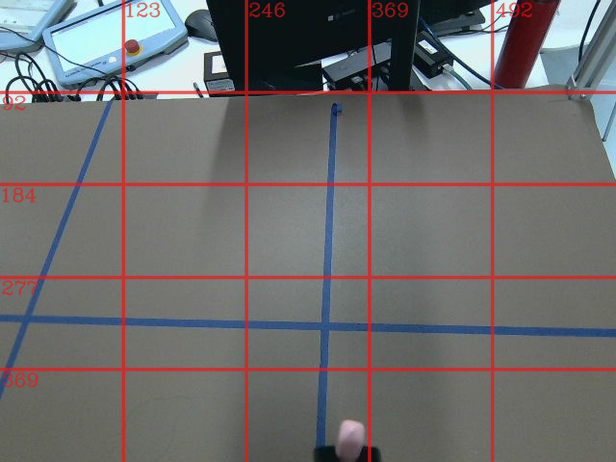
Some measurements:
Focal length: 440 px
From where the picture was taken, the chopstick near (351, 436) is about 243 mm away.
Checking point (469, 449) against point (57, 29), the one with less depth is point (469, 449).
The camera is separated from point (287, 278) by 588 mm.
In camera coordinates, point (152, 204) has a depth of 669 mm.
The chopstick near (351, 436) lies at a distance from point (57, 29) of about 1148 mm.
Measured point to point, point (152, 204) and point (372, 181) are 330 mm apart.
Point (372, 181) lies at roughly 652 mm from the camera.
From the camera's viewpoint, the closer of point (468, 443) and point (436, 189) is point (468, 443).
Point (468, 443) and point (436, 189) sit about 328 mm from each other.
